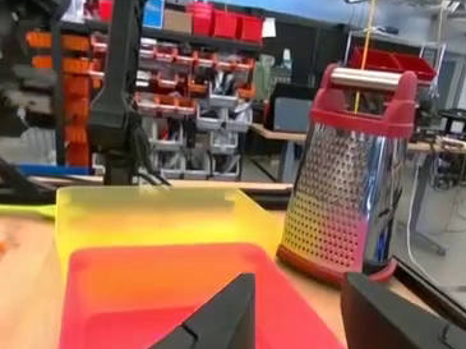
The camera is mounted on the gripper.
At a 0.17 m opening, is the box grater too wide for the gripper fingers? Return a boolean.
Answer:
false
The box grater is fixed in place; which horizontal direction should the yellow tray at (109, 216) be shifted to reach it?
Answer:
right
